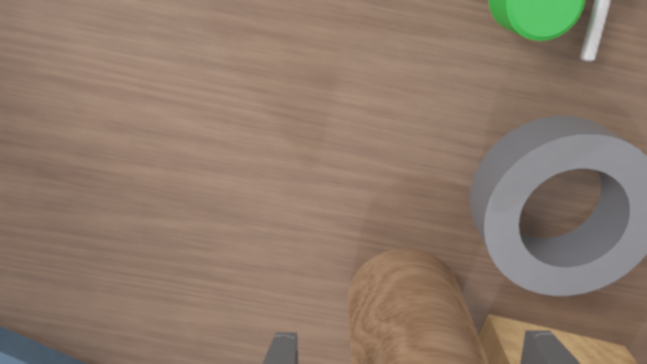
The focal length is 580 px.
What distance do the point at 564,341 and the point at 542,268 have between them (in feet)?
0.136

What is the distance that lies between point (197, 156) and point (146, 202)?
2.4 centimetres

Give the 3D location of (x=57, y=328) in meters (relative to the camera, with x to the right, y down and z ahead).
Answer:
(-0.096, 0.052, 0.207)

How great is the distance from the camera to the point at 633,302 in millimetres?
201

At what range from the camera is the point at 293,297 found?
201 millimetres

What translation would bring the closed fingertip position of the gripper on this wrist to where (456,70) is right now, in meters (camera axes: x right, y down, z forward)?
(0.020, -0.070, 0.044)

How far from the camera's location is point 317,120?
177 millimetres

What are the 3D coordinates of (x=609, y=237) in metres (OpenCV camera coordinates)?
(0.087, 0.017, 0.175)

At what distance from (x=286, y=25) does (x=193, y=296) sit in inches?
3.88

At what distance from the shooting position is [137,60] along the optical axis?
0.171 m

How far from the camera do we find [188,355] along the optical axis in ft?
0.691

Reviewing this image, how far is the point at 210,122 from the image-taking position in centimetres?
17.8

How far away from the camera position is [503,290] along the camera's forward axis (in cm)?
19.9

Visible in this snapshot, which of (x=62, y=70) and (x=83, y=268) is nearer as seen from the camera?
(x=62, y=70)

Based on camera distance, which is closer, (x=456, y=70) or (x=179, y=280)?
(x=456, y=70)

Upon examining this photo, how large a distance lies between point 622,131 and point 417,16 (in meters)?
0.074

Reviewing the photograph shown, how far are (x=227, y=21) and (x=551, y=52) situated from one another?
0.311ft

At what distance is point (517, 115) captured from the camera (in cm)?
17.6

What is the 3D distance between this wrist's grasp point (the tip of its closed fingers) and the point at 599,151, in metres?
0.081

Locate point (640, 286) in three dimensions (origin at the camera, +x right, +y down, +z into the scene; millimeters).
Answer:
(109, 36, 198)

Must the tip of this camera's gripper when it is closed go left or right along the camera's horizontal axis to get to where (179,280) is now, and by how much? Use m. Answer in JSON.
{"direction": "left", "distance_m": 0.069}

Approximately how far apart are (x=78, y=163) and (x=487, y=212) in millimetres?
128

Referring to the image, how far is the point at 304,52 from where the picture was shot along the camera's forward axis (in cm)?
16.9
